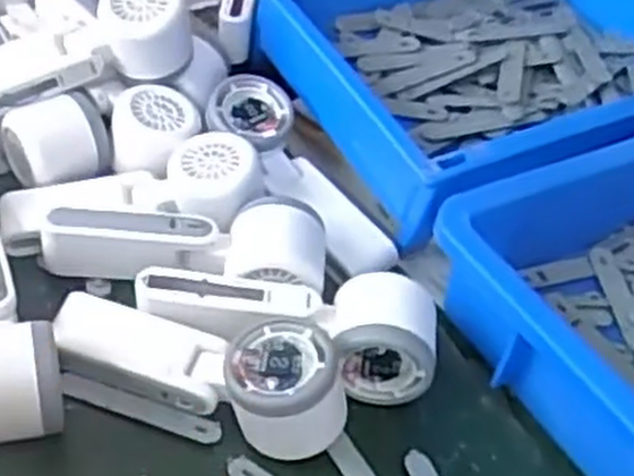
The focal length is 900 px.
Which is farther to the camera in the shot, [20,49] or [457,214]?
[20,49]

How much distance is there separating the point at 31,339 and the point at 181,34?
240 mm

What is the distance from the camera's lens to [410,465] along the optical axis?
485 mm

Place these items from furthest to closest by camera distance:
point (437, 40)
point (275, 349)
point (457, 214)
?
point (437, 40)
point (457, 214)
point (275, 349)

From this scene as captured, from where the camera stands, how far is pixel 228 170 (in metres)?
0.555

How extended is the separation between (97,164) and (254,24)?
6.31 inches

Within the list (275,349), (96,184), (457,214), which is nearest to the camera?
(275,349)

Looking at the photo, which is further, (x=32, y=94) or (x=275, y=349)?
(x=32, y=94)

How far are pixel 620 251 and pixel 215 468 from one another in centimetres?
31.5

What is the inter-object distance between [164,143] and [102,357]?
156 mm

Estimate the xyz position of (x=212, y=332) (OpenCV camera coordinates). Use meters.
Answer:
(-0.058, 0.052, 0.492)

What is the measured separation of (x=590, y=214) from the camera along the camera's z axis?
0.595 m

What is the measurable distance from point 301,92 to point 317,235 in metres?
0.150

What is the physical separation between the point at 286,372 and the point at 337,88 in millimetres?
225

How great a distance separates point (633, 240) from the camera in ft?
2.044

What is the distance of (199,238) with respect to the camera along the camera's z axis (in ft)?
1.725

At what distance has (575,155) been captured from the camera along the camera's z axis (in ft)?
1.881

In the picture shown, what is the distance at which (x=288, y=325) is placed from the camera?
0.474 metres

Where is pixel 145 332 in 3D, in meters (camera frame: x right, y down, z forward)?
(-0.096, 0.053, 0.492)

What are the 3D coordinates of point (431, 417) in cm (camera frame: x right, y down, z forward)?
(6.4, 10.1, 51.3)

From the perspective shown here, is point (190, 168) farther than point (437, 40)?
No

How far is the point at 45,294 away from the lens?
545mm

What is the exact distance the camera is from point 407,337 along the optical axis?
0.486m
